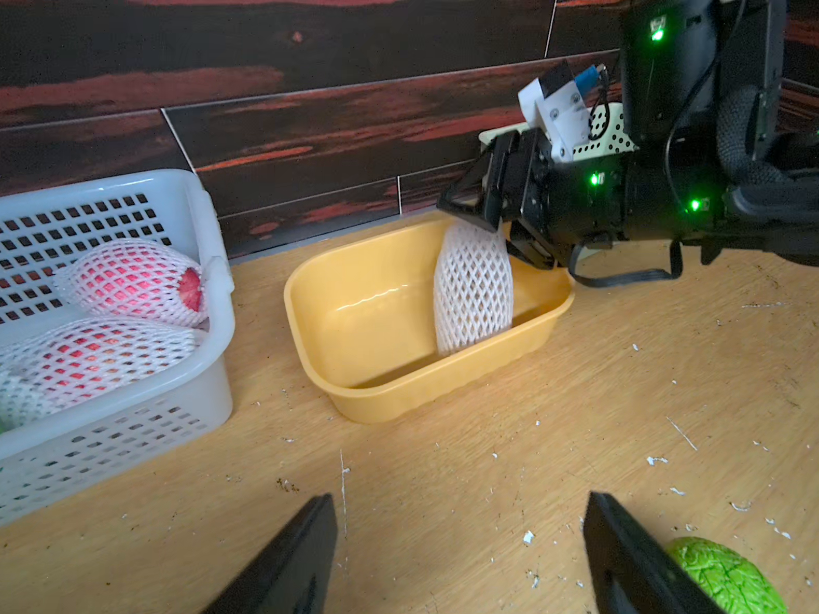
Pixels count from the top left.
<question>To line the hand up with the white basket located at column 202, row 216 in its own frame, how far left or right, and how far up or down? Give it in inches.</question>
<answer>left by 8.1 in; up by 1.1 in</answer>
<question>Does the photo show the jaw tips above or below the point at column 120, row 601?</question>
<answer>above</answer>
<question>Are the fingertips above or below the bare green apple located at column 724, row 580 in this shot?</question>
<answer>above</answer>
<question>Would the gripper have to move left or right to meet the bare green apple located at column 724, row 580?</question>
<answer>right</answer>
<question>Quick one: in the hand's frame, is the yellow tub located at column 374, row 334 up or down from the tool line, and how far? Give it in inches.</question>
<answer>down by 3.3 in</answer>
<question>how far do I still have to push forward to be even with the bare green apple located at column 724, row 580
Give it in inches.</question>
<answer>1.5 in</answer>
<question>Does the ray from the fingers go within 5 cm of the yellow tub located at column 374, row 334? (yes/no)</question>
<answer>no</answer>
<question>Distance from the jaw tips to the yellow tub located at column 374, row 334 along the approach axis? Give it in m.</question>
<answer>0.236 m</answer>
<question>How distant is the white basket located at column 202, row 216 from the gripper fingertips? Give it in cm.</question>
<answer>30.8 cm</answer>
